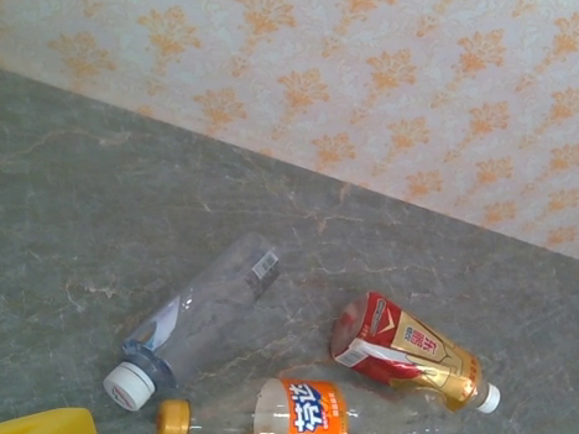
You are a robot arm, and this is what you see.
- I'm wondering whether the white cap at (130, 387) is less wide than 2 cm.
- no
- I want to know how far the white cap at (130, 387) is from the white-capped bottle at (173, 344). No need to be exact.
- 4 cm
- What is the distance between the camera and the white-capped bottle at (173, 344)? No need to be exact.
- 36 cm
